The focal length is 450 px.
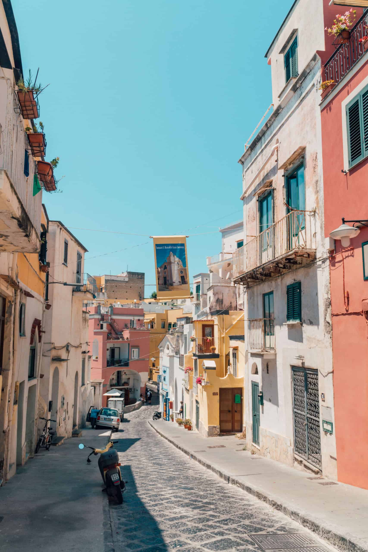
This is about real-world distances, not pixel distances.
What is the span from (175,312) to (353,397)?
54.6 m

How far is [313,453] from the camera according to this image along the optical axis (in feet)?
35.4

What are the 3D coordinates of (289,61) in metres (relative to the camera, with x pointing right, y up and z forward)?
(3.26, 6.63, 13.87)

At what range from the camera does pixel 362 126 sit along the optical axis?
8.72 m

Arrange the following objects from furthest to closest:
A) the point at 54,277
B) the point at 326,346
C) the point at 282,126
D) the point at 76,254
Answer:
the point at 76,254 → the point at 54,277 → the point at 282,126 → the point at 326,346

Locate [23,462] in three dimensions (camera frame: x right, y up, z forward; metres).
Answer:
(-4.81, -5.58, 13.44)

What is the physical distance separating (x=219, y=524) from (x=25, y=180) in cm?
651

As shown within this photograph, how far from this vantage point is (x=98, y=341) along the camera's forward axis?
49.8 meters

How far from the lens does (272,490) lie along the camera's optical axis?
8.92 m

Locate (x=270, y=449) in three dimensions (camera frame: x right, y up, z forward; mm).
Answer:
(2634, -5310, 13711)

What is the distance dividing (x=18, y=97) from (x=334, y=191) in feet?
22.1

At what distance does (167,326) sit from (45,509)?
56.0m

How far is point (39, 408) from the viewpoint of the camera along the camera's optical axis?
61.1 ft

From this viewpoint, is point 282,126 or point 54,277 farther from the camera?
point 54,277

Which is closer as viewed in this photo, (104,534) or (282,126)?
(104,534)

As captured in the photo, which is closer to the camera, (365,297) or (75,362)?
(365,297)

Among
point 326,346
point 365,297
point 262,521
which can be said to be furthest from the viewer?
point 326,346

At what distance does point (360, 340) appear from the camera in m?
8.74

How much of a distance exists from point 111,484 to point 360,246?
21.9 feet

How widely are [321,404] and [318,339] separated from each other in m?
1.48

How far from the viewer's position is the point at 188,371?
30344mm

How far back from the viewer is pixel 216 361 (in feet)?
81.1

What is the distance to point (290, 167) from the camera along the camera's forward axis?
504 inches
